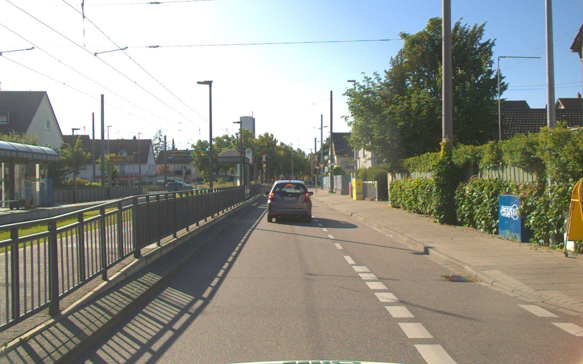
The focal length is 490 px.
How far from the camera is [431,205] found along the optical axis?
59.2ft

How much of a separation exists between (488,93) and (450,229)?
418 inches

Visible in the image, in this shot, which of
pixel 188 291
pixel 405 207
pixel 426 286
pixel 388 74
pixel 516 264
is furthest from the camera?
pixel 388 74

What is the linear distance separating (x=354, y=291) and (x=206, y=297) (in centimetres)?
203

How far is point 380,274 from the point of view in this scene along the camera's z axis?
8.07 m

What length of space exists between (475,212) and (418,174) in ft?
23.1

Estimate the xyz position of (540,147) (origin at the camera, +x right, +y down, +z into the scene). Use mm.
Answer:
(5013, -612, 10086)

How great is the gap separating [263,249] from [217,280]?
3397 millimetres

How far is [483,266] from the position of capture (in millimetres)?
8223

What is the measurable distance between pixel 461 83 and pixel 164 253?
745 inches

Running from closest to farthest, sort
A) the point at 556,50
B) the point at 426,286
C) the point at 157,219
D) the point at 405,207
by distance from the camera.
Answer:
the point at 426,286
the point at 157,219
the point at 556,50
the point at 405,207

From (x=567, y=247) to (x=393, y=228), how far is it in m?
6.04

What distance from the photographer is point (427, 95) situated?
25.3 meters

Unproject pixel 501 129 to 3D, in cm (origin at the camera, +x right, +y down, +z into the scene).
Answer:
(1040, -240, 2490)

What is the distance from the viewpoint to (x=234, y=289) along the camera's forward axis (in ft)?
22.6

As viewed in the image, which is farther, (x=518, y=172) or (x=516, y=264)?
(x=518, y=172)

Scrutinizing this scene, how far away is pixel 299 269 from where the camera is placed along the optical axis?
334 inches

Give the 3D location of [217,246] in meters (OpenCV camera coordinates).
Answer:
(-1.81, 1.48, 11.31)

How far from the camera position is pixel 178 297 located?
647 cm

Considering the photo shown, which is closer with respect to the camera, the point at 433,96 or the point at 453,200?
the point at 453,200

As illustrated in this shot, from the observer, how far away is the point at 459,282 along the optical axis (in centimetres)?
739

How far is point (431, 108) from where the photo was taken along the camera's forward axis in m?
24.1
